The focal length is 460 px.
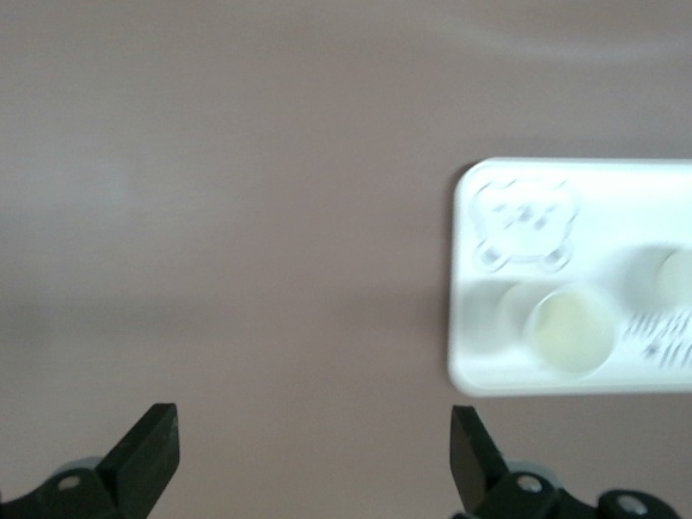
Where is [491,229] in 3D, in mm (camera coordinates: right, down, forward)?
(137, -29, 435)

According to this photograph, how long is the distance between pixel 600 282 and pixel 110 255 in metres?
0.463

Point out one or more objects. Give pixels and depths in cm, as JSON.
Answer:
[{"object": "tray", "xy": [626, 190], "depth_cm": 44.0}]

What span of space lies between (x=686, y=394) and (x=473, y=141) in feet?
1.114

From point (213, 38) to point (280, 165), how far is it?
12.4 cm

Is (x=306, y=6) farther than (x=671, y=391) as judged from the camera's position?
No

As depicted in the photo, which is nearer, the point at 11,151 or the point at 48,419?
the point at 11,151

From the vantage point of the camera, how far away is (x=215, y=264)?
425 millimetres

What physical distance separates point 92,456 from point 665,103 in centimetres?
63.9

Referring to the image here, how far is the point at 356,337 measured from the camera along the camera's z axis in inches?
17.39

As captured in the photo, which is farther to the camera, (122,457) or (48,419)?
(48,419)

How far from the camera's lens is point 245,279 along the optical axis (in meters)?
0.428

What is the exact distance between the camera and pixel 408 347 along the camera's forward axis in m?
0.446

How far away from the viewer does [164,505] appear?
44.8cm

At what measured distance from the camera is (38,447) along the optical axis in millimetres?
434

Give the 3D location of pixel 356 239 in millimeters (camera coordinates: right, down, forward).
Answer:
(10, -18, 431)

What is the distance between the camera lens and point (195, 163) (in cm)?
41.3

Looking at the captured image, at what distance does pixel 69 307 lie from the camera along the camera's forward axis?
0.421 m
